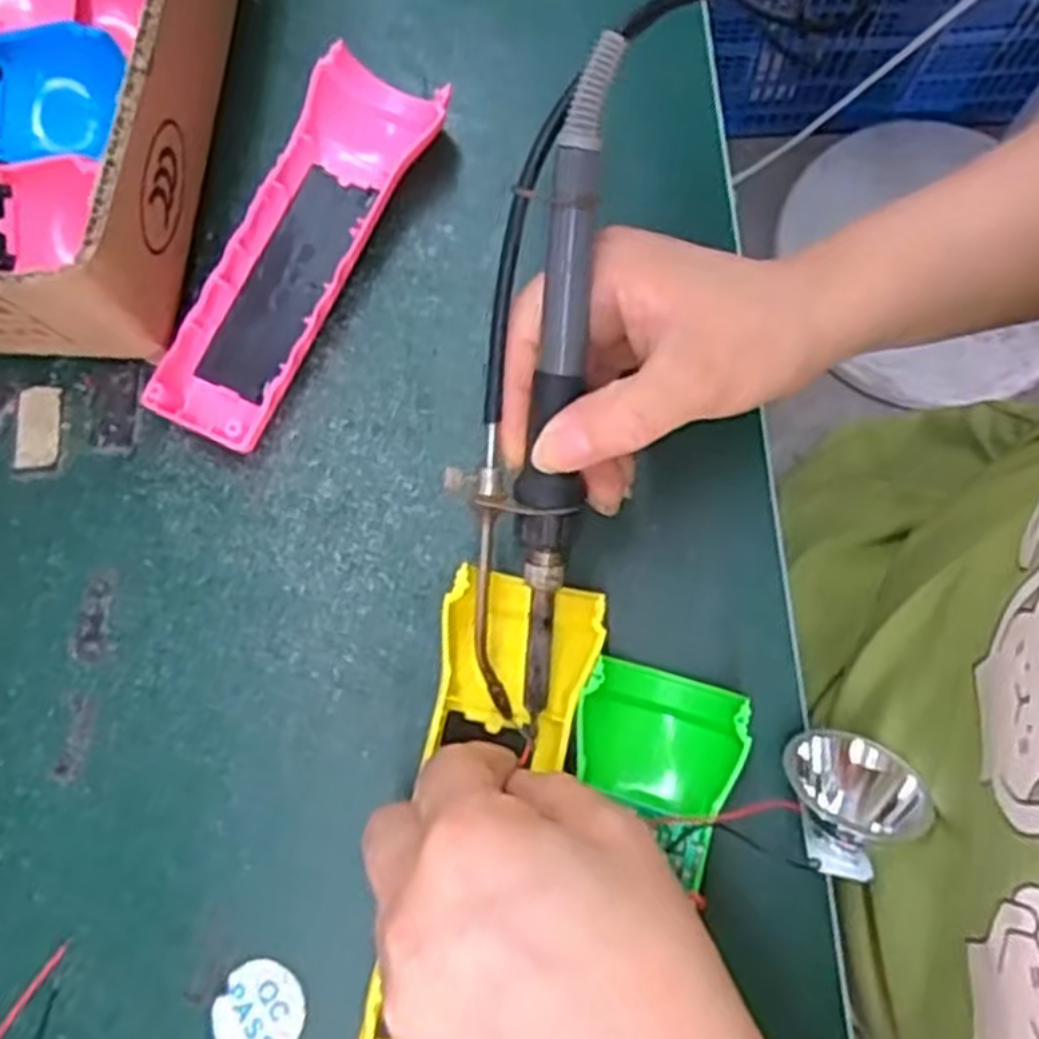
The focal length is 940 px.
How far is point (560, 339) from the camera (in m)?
0.274
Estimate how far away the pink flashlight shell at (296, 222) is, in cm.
35.2
